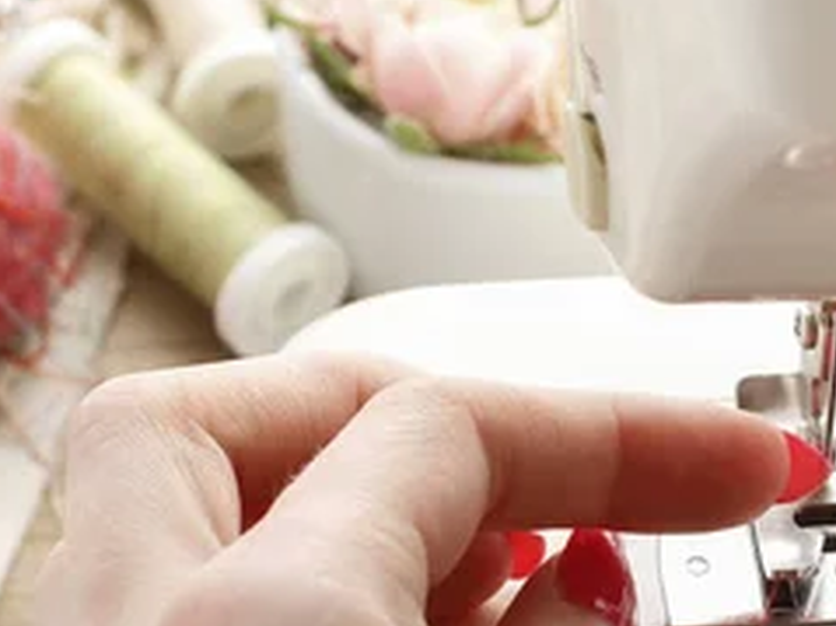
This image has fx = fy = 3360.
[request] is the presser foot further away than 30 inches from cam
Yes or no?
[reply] no
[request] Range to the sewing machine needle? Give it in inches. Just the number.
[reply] 15.9
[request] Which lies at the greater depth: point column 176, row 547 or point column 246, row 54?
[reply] point column 246, row 54
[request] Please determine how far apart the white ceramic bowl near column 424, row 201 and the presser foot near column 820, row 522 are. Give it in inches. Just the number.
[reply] 5.3
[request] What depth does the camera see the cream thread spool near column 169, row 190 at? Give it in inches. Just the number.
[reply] 21.5
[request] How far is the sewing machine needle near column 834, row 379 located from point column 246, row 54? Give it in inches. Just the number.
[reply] 7.9
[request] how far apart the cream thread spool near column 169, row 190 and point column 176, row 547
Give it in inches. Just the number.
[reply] 7.5
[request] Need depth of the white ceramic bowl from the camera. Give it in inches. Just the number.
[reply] 20.7
